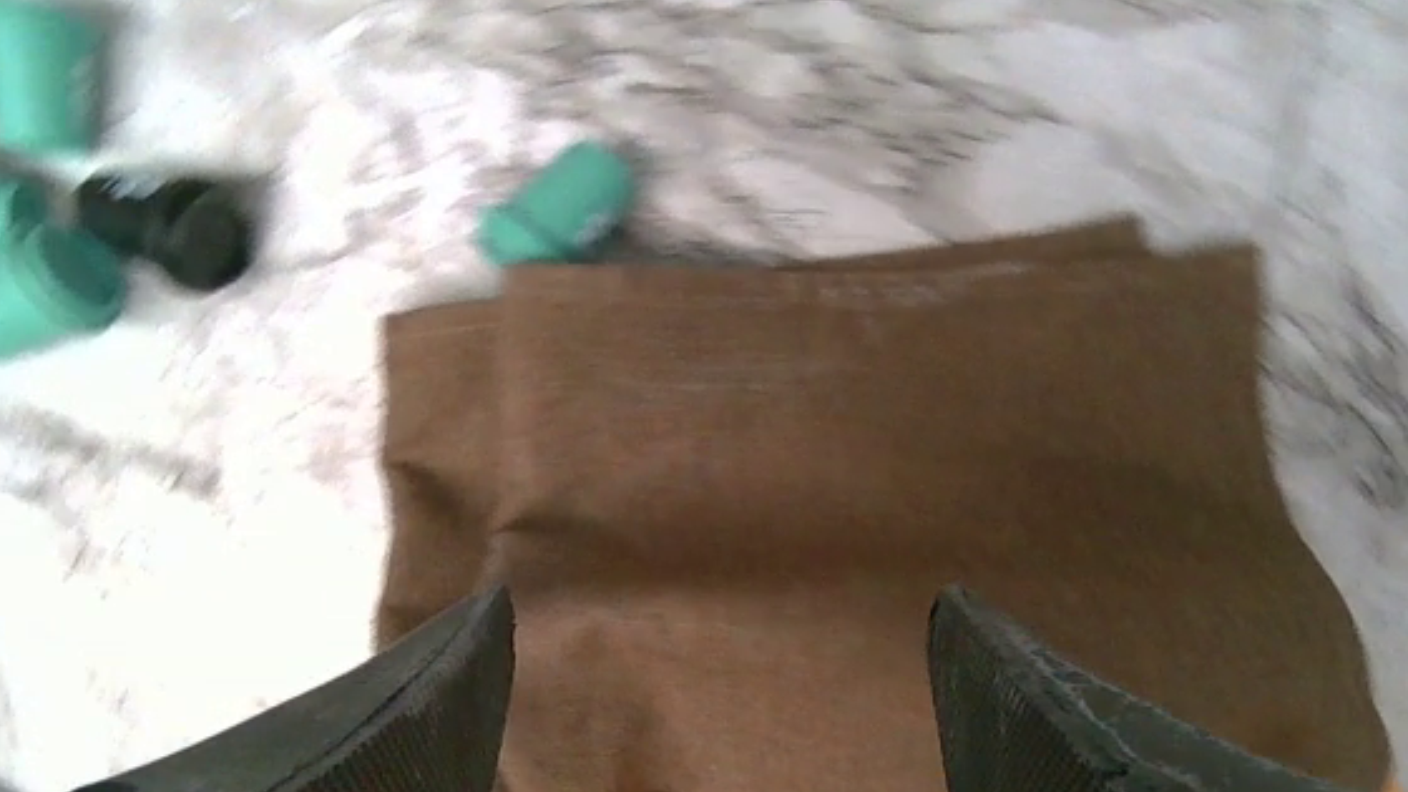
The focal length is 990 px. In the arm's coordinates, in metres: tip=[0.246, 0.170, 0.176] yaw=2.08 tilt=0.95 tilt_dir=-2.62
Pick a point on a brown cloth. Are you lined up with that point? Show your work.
Brown cloth: pixel (725, 476)
Where the gripper would land, going straight down: (721, 603)
Error right in the picture ≈ -0.001 m
Error up in the picture ≈ 0.038 m
Picture right, in the arm's axes = (cos(yaw), sin(yaw)) = (cos(2.08), sin(2.08)) = (-0.487, 0.873)
Picture up, in the arm's axes = (-sin(yaw), cos(yaw)) = (-0.873, -0.487)
Move = error right × picture right + error up × picture up = -0.001 × (-0.487, 0.873) + 0.038 × (-0.873, -0.487) = (-0.033, -0.019) m
Goal = tip + move = (0.246, 0.170) + (-0.033, -0.019) = (0.213, 0.151) m
Distance to move = √((-0.033)² + (-0.019)²) = 0.038 m
Lined up (within 0.02 m)? 0.038 ≥ 0.02, so no
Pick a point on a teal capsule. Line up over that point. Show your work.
Teal capsule: pixel (574, 199)
Where the gripper would land, going straight down: (721, 603)
Error right in the picture ≈ -0.043 m
Error up in the picture ≈ 0.117 m
Picture right, in the arm's axes = (cos(yaw), sin(yaw)) = (cos(2.08), sin(2.08)) = (-0.487, 0.873)
Picture up, in the arm's axes = (-sin(yaw), cos(yaw)) = (-0.873, -0.487)
Move = error right × picture right + error up × picture up = -0.043 × (-0.487, 0.873) + 0.117 × (-0.873, -0.487) = (-0.081, -0.095) m
Goal = tip + move = (0.246, 0.170) + (-0.081, -0.095) = (0.165, 0.075) m
Distance to move = √((-0.081)² + (-0.095)²) = 0.125 m
Already lined up (within 0.02 m)? 0.125 ≥ 0.02, so no
